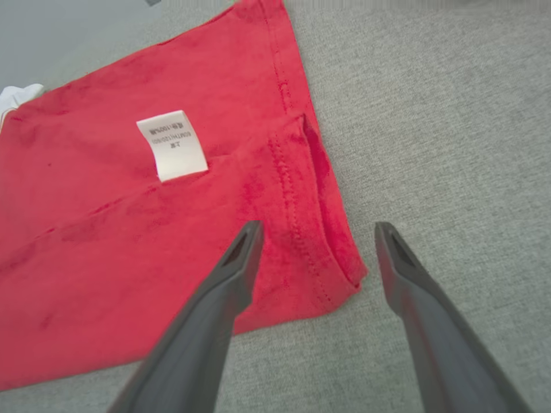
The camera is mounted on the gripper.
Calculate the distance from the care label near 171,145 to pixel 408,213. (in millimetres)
122
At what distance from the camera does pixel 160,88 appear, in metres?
0.22
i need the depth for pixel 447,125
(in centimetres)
13
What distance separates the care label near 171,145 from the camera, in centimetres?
15
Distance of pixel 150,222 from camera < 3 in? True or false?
False
